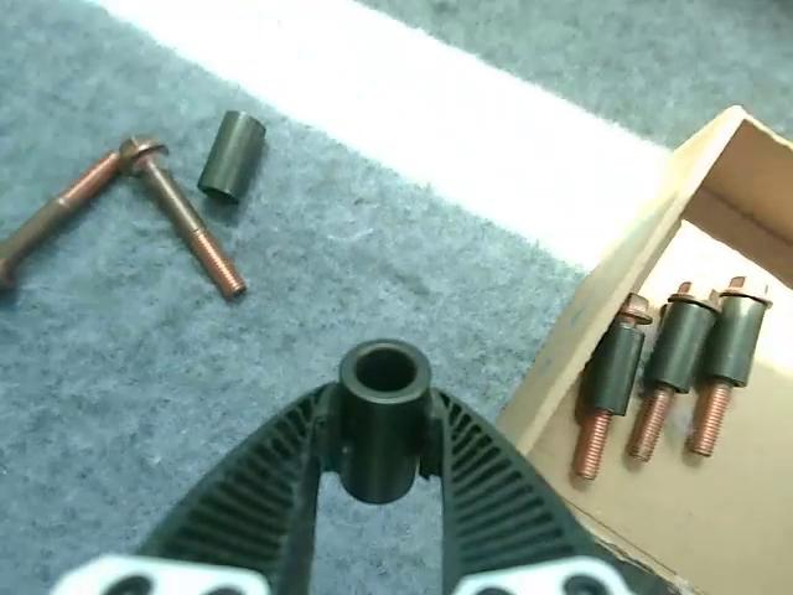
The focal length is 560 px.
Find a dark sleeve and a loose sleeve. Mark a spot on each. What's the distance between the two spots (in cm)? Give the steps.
Dark sleeve: pixel (373, 460), depth ≈ 12.1 cm
Loose sleeve: pixel (232, 154), depth ≈ 22.6 cm
Offset across the image ≈ 11.3 cm
Depth offset = 22.6 − 12.1 = 10.5 cm
Distance = √(offset across the image² + depth offset²) = √(11.3² + 10.5²) = 15.4 cm
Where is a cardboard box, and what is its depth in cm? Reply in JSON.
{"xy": [582, 336], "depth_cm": 19.0}
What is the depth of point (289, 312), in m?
0.23
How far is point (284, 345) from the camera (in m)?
0.23
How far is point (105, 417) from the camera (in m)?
0.22
